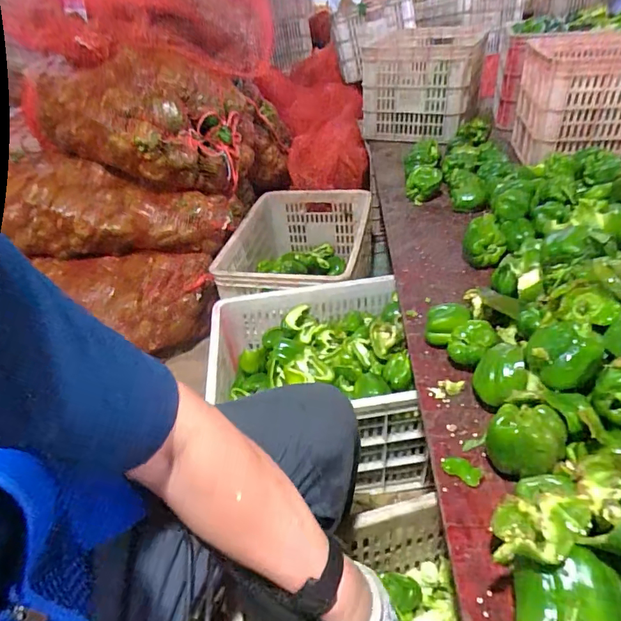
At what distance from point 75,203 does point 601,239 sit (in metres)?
1.199

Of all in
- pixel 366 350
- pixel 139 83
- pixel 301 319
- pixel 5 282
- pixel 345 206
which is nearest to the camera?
pixel 5 282

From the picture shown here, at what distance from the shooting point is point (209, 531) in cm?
39.0

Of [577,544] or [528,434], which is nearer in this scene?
[577,544]

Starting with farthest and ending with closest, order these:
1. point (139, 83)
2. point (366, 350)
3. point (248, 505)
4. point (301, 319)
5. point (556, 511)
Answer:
point (139, 83) → point (301, 319) → point (366, 350) → point (556, 511) → point (248, 505)

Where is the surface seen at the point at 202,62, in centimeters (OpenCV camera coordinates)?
(-29.6, -68.2, 125.1)

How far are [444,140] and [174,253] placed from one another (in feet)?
2.926

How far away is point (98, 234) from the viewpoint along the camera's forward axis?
1242 millimetres

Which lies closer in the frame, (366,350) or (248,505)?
(248,505)

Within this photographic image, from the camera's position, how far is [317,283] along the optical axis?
1024 millimetres

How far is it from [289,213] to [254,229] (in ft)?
0.497

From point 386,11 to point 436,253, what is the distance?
159.5 cm

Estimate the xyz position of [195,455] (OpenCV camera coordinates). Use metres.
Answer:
(-0.095, 0.119, 0.375)

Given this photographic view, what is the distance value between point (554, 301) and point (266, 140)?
1180 millimetres

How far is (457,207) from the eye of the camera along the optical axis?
1.087 m

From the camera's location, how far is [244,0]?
1.226 meters

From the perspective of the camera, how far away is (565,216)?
805 mm

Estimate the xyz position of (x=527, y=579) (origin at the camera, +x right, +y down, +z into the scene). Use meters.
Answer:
(0.192, 0.238, 0.402)

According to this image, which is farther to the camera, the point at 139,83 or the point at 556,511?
the point at 139,83

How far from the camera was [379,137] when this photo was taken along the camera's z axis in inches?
63.59

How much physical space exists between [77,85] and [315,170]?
2.379 ft

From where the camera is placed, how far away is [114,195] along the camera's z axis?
1.259 meters

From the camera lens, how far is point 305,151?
160.6 cm
